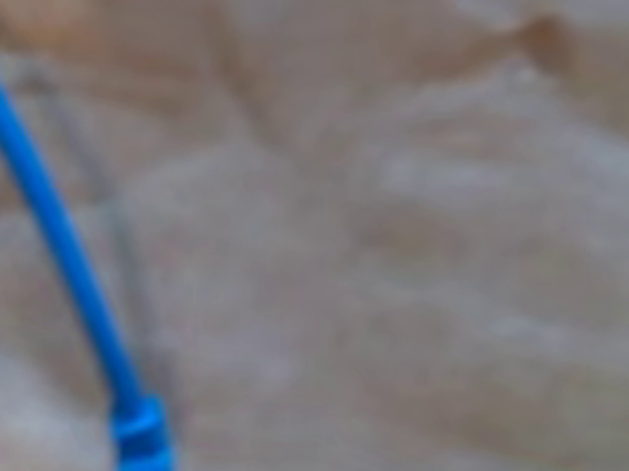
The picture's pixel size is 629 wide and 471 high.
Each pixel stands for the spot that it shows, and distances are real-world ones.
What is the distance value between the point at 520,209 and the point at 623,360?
4.6cm

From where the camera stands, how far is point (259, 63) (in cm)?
28.1

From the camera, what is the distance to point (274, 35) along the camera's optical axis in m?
0.28

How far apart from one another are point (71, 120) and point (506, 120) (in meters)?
0.10

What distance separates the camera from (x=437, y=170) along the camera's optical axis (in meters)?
0.29

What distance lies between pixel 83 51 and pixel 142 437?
0.322 ft

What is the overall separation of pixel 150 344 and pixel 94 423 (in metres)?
0.03

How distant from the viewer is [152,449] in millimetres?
311

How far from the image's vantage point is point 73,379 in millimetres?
305

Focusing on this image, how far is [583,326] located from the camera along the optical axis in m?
0.30

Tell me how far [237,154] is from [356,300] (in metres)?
0.05

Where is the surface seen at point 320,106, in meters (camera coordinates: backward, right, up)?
(-0.285, 0.002, 0.030)

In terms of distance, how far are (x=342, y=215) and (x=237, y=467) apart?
71 millimetres

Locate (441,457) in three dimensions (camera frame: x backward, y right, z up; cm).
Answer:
(-31.3, 3.1, -5.5)

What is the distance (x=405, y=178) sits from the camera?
0.954 feet

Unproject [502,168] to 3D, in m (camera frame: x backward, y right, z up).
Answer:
(-0.290, 0.043, 0.016)

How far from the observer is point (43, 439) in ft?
1.02

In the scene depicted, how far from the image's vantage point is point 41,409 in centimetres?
30.7
